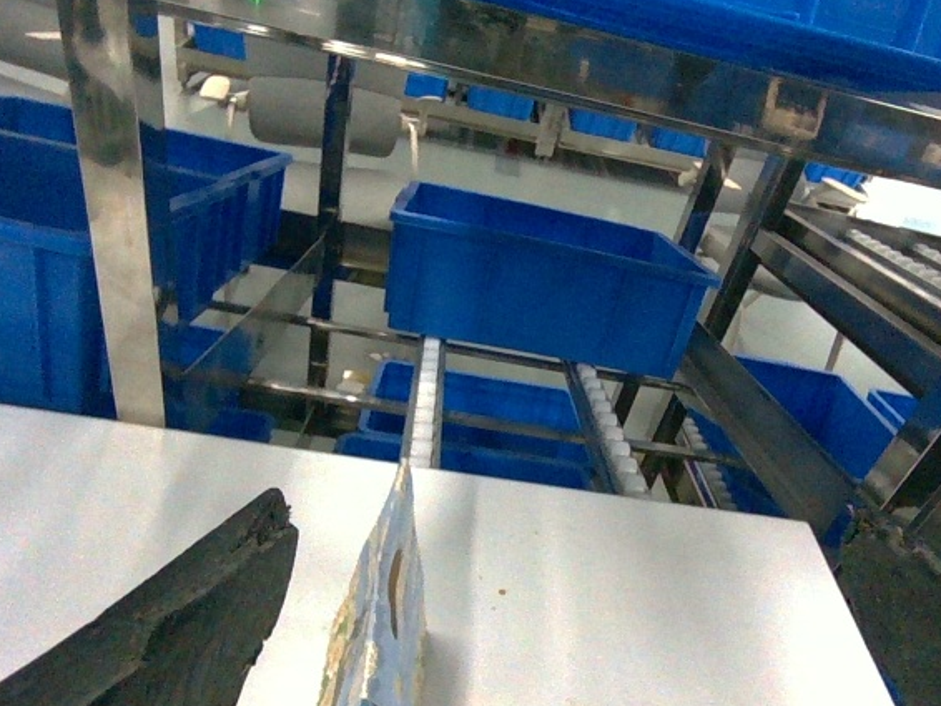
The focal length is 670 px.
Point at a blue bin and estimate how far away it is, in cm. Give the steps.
Pixel: (487, 269)
Edges: (391, 251), (697, 313)
Size in pixels = √((697 − 391)² + (313 − 251)²) = 312 px
Real size ≈ 44.1 cm
Distance = focal length × real size / size in pixels = 670 × 44.1 / 312 = 94.7 cm
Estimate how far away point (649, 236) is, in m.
1.213
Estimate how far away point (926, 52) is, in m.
0.383
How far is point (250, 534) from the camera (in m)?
0.087
